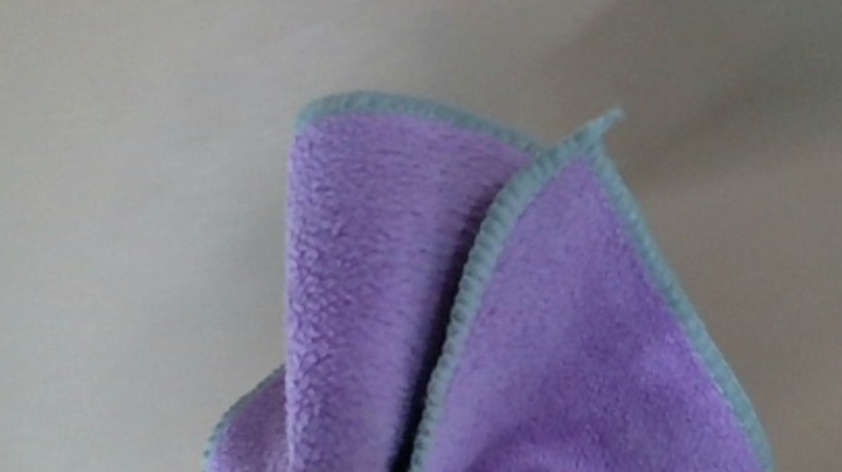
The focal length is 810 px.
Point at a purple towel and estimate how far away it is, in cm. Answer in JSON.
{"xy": [506, 406], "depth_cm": 16.1}
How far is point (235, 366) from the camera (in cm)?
43.5
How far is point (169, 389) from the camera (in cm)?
45.5
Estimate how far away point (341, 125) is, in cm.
14.6
